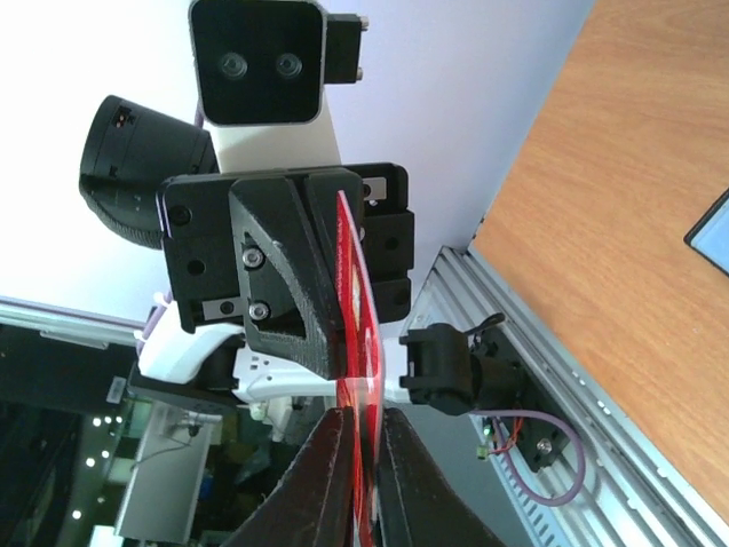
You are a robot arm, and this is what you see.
what is distance of the card holder seen at (714, 234) to the camera
Roughly is fine. -> Around 14 in.
How do pixel (285, 108) and pixel (440, 142) compare, which is closer to the camera? -> Pixel (285, 108).
Would you say pixel (371, 457) is behind pixel (61, 284), depth-wise, from the camera's view? -> No.
